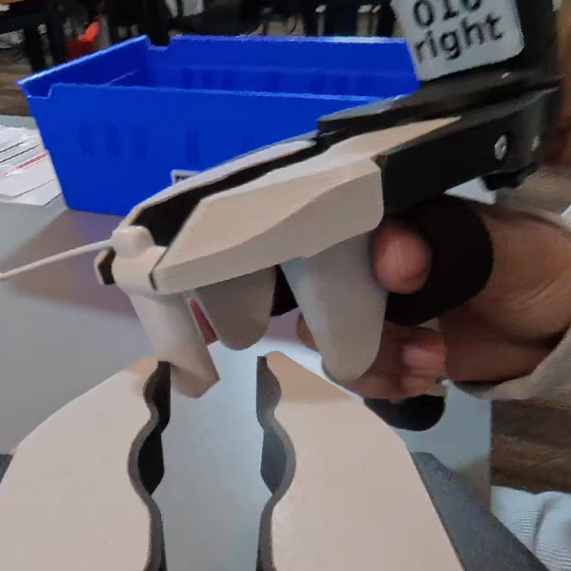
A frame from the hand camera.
Query: Looking at this photo, what's the depth of point [118, 335]?
(a) 26 inches
(b) 13 inches
Result: b
Query: does point [516, 116] sit closer to the lens than point [287, 492] does
(a) Yes
(b) No
Result: b
Query: I need to know which is nearer the camera, point [369, 260] or point [418, 344].
(a) point [369, 260]
(b) point [418, 344]
Result: a
